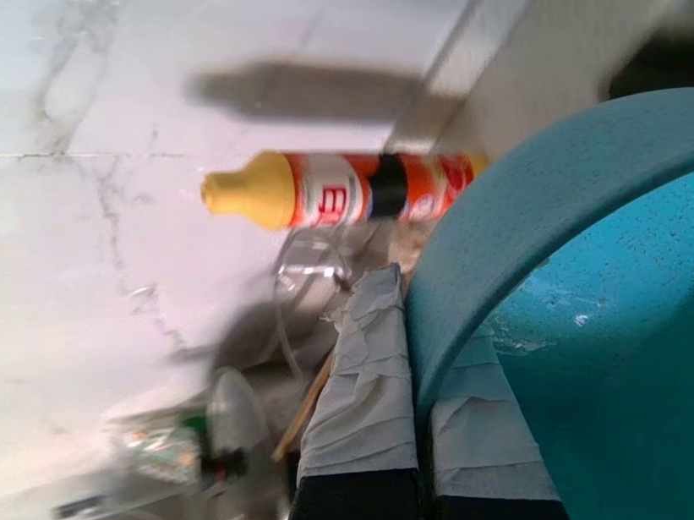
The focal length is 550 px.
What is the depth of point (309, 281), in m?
0.636
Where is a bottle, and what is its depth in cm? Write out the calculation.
Position in the image: (320, 188)
Opposite edges: (342, 223), (343, 154)
Apparent size = √((343 − 342)² + (223 − 154)²) = 69 px
Real size ≈ 4.8 cm
Depth = focal length × real size / apparent size = 550 × 4.8 / 69 = 38.3 cm
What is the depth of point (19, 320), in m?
0.535
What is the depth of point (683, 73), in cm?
39.4
